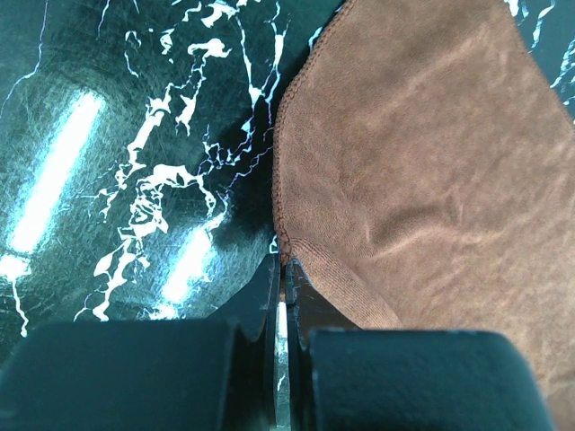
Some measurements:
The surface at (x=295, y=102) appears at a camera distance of 217 millimetres.
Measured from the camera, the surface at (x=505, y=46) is 268 millimetres away.
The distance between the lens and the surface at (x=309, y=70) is 218 millimetres.
